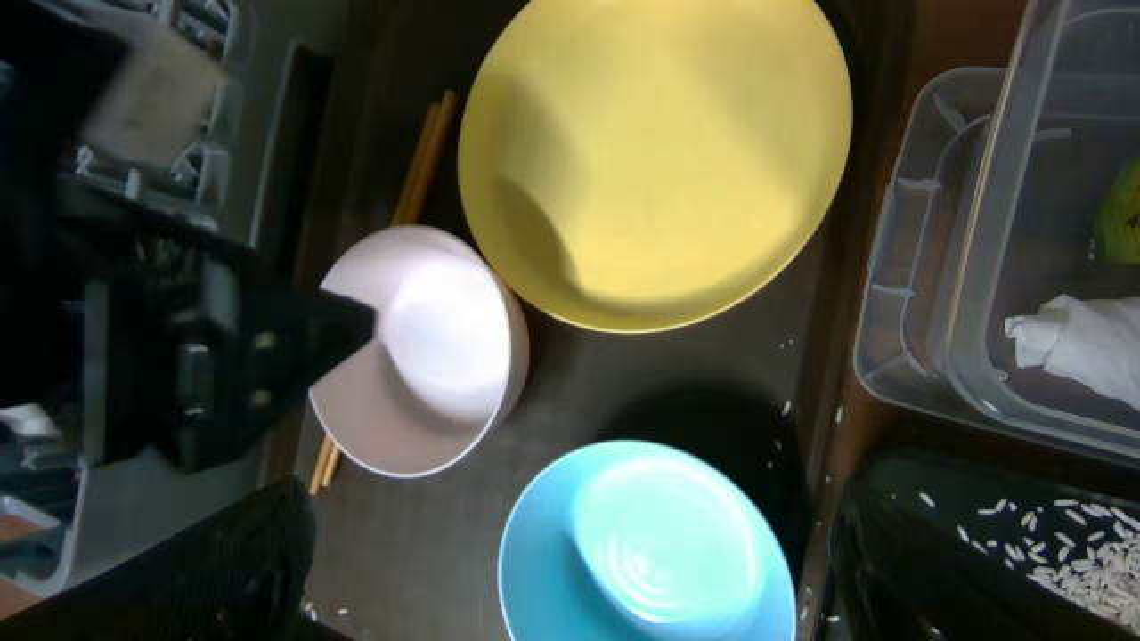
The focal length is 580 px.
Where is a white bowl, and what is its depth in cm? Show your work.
Pixel: (410, 401)
Opposite edges: (329, 272), (487, 430)
Apparent size = sqrt((487 - 329)^2 + (430 - 272)^2) = 223 px
True size: about 11.4 cm
Depth = focal length * true size / apparent size = 580 * 11.4 / 223 = 29.7 cm
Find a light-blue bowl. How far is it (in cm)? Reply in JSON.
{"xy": [643, 554], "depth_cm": 27.0}
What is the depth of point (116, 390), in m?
0.16
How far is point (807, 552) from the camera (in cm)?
24.6
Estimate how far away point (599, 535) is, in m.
0.28
